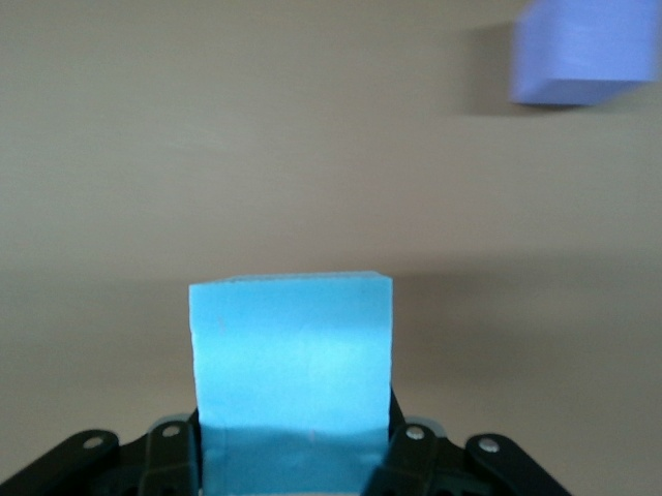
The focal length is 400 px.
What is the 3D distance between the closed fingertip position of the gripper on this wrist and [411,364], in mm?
183

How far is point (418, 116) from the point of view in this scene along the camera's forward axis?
1.002 feet

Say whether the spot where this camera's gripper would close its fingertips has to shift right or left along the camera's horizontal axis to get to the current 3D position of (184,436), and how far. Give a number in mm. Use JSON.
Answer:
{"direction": "left", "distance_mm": 30}

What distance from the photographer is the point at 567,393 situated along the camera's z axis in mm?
323

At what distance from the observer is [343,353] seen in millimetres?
108

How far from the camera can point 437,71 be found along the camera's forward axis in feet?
0.99

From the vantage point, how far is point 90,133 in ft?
1.05

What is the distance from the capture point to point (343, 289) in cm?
10.7

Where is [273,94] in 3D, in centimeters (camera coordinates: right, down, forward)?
(-4.7, -12.1, 31.0)

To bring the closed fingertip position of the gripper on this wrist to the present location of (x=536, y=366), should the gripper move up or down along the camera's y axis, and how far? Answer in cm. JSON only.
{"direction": "down", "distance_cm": 3.5}

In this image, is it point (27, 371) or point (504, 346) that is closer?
point (504, 346)

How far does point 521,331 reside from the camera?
1.048 ft

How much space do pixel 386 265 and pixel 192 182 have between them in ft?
0.55

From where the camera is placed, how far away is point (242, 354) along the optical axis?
4.22 inches

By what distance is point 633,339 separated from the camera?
0.32m

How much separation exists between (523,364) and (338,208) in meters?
0.20

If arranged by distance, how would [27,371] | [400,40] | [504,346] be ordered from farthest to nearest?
[27,371]
[504,346]
[400,40]

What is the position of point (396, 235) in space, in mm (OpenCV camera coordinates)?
(50, -11, 316)

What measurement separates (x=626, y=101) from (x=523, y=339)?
0.20 meters

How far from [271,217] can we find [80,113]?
0.580 feet

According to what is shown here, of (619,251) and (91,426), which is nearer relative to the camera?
(619,251)

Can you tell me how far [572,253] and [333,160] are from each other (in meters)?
0.20

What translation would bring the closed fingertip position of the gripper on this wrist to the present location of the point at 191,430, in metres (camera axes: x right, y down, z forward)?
(-0.031, -0.007, -0.047)

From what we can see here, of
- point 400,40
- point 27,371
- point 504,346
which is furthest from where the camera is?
point 27,371

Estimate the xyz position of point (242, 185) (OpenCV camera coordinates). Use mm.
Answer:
(-73, -51, 319)

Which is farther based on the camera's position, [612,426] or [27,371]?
[27,371]

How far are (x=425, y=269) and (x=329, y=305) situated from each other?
22.4 cm
